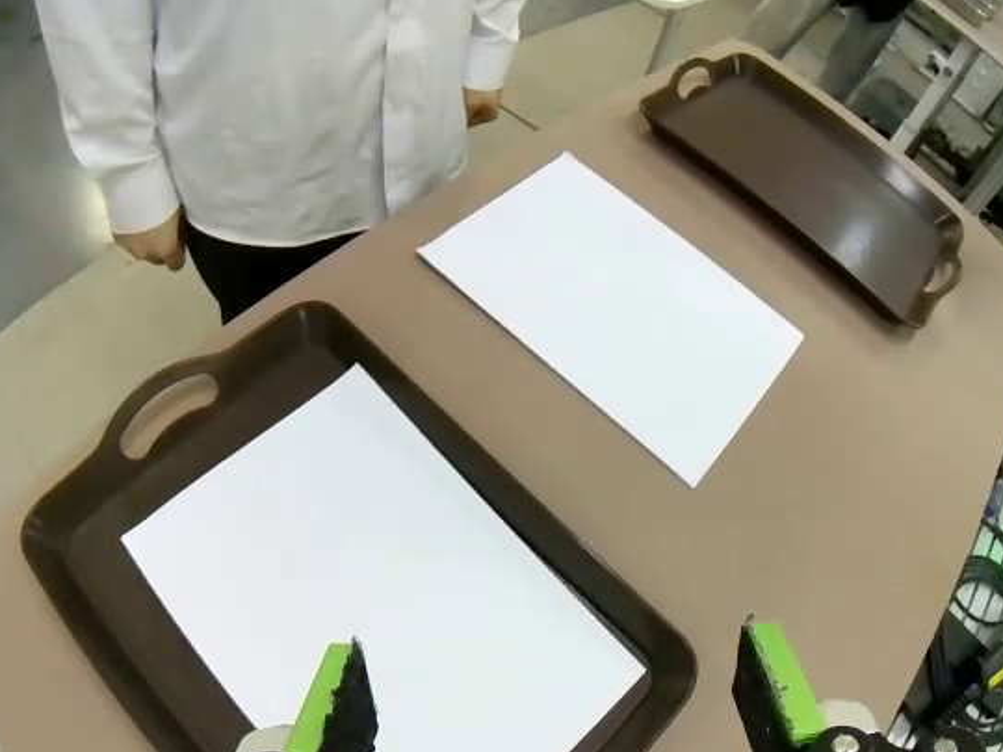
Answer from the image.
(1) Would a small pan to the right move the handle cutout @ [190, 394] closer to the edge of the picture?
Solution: yes
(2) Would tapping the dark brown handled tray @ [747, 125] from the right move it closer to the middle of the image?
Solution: yes
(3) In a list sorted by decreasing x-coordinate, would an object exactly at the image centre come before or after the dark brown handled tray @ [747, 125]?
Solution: after
